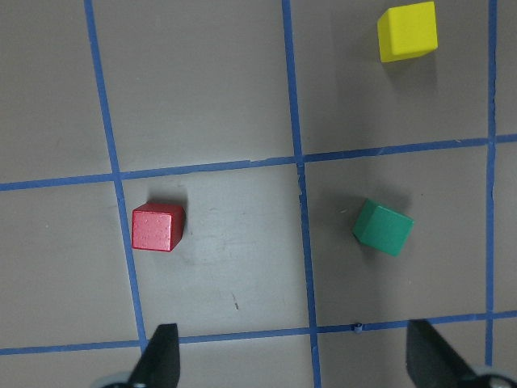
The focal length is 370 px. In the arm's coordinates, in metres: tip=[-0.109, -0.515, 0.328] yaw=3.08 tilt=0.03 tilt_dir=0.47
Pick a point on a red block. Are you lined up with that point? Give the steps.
Red block: pixel (157, 226)
Where the gripper would land: (278, 206)
Gap right in the picture ~ -0.147 m
Gap up in the picture ~ -0.014 m
Picture right, in the arm's axes = (cos(yaw), sin(yaw)) = (cos(3.08), sin(3.08)) = (-0.998, 0.062)
Picture up, in the arm's axes = (-sin(yaw), cos(yaw)) = (-0.062, -0.998)
Move = gap right * picture right + gap up * picture up = -0.147 * (-0.998, 0.062) + (-0.014) * (-0.062, -0.998) = (0.148, 0.005) m
Goal = tip + move = (-0.109, -0.515) + (0.148, 0.005) = (0.039, -0.510) m
Length of the move = sqrt(0.148**2 + 0.005**2) = 0.148 m
Lined up (within 0.02 m)? 0.148 >= 0.02, so no
